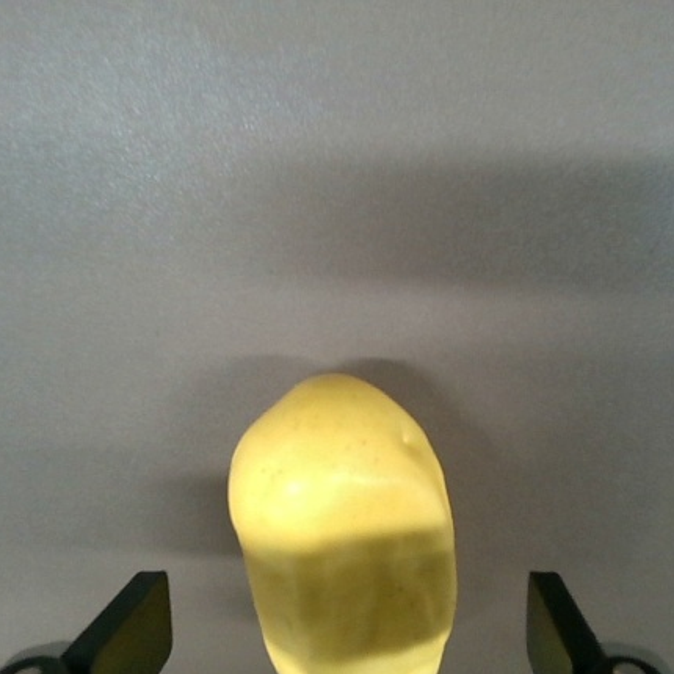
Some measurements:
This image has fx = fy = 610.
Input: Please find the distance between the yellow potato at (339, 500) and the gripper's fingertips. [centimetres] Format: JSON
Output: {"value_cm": 4.8}
